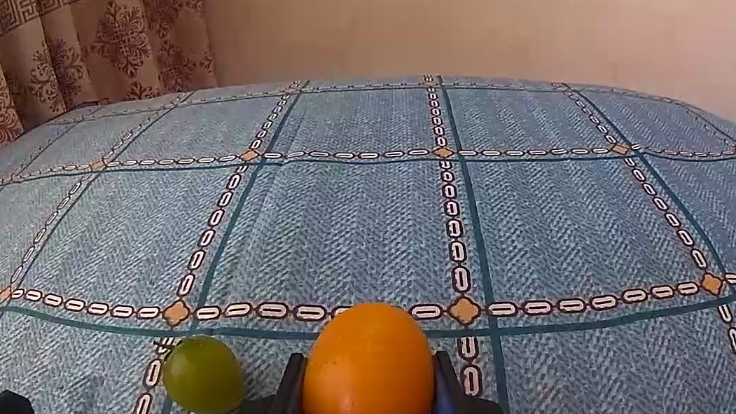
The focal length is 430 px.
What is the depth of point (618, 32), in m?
0.815
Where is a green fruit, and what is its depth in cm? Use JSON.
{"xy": [204, 379], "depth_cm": 13.3}
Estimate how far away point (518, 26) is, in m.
0.858
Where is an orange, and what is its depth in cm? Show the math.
Pixel: (371, 373)
Endpoints: (304, 381), (433, 381)
Size in the image = 433 - 304 = 129 px
Physical size ≈ 3.3 cm
Depth = focal length × physical size / size in the image = 430 × 3.3 / 129 = 11.0 cm
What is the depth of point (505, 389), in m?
0.146
